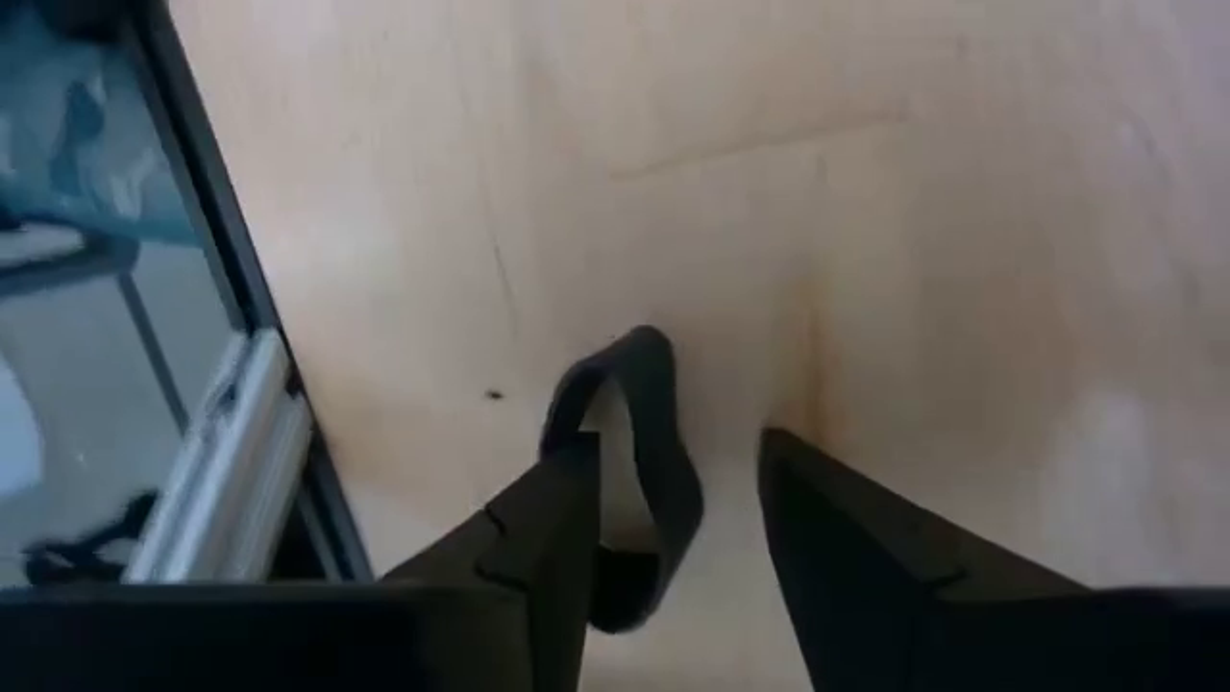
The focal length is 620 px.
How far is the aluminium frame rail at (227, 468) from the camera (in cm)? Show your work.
Real size ≈ 2.8 cm
Endpoints: (183, 448), (293, 498)
Size in the image = √((293 - 183)² + (498 - 448)²) = 121 px
Distance from the camera = focal length · real size / size in the image = 620 · 2.8 / 121 = 14.3 cm
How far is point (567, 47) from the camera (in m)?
0.100
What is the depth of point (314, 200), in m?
0.136
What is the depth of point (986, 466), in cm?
9.6
